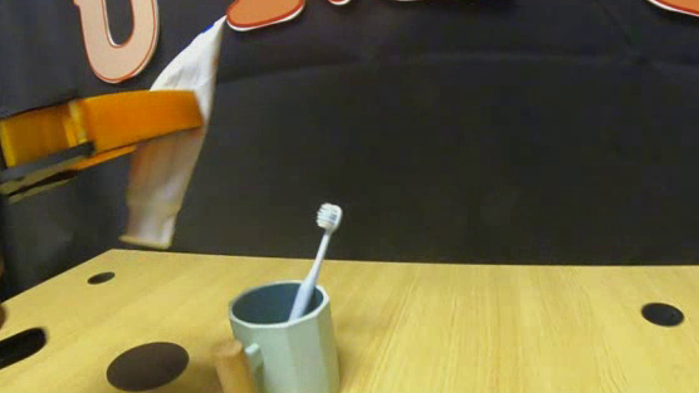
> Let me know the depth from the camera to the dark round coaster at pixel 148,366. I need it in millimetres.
327
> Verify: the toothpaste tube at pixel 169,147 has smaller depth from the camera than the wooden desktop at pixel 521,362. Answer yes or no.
yes
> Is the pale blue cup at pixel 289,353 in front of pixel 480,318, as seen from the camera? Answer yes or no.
yes
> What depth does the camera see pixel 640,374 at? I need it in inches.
9.7
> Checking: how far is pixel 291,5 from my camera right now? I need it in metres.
0.461
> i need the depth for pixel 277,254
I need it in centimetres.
62.6
